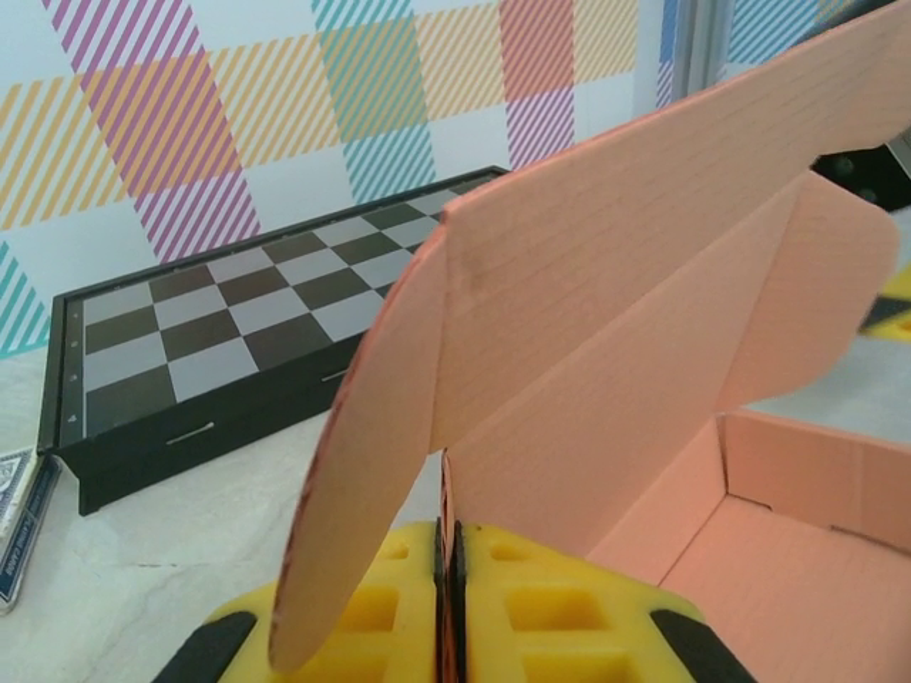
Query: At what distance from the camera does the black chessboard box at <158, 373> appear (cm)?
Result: 28.3 cm.
